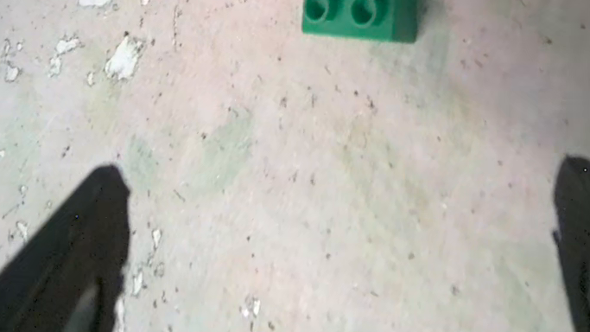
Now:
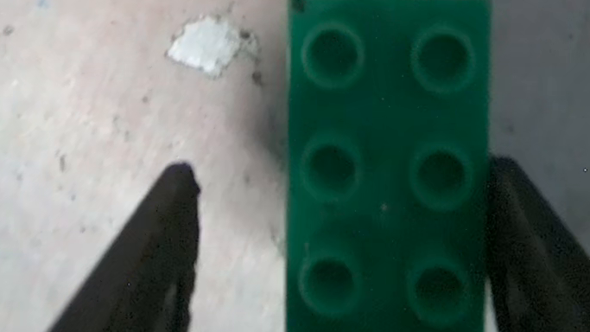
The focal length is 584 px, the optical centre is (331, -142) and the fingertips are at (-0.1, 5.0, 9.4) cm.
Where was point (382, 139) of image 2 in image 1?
out of view
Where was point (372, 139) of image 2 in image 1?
out of view
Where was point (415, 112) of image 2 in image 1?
out of view
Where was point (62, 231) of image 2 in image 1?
[218, 9]
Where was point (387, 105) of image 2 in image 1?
out of view
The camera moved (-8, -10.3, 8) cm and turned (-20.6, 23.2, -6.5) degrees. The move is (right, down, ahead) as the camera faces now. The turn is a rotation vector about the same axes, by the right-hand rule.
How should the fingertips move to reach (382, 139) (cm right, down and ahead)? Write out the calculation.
In image 1: out of view, so can't triangulate
Estimated depth ≈ 9.0 cm
Right of the camera ≈ 0.8 cm
Down from the camera ≈ 4.0 cm
From the fingertips = (right, down, depth) - fingertips = (0.8, 4.0, 9.0) - (-0.1, 5.0, 9.4) = (0.9, -1.0, -0.4) cm
Between the fingers? maybe
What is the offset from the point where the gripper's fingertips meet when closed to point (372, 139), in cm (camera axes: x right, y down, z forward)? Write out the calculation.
In image 1: out of view, so can't triangulate
Estimated depth ≈ 9.0 cm
Right of the camera ≈ 0.6 cm
Down from the camera ≈ 4.0 cm
From the fingertips = (right, down, depth) - fingertips = (0.6, 4.0, 9.0) - (-0.1, 5.0, 9.4) = (0.7, -1.0, -0.4) cm
Between the fingers? maybe
